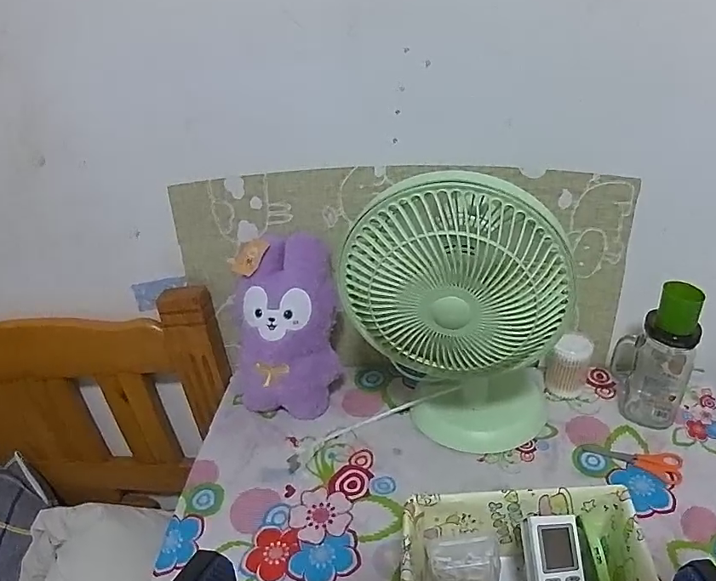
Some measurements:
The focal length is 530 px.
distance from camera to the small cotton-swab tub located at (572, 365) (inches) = 24.3
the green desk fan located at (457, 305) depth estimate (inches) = 17.4
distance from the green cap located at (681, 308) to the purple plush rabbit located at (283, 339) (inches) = 18.3
